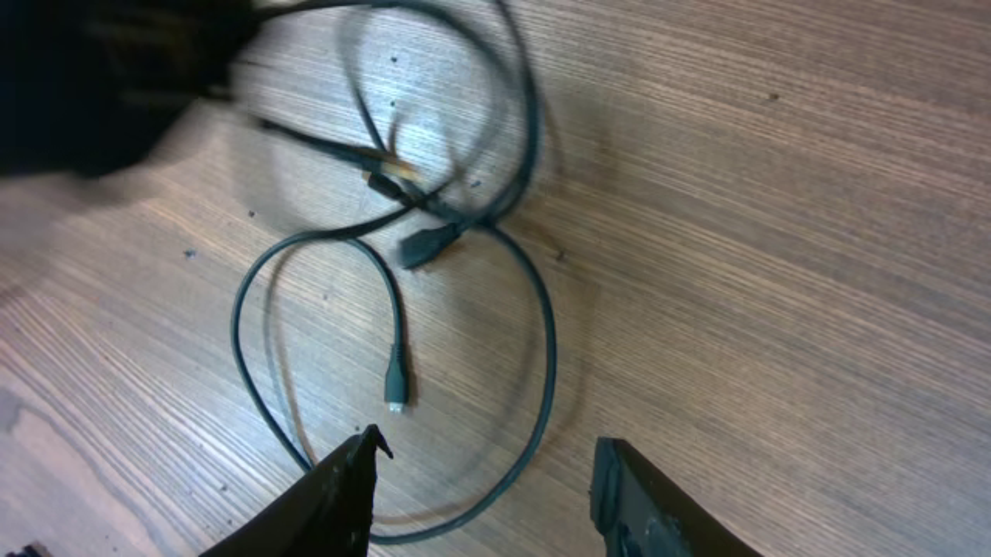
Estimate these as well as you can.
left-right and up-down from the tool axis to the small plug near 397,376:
Left: 6.3 cm, down: 12.7 cm.
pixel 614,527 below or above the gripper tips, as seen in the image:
Below.
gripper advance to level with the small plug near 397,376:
20.4 cm.
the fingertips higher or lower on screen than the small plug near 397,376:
Lower.
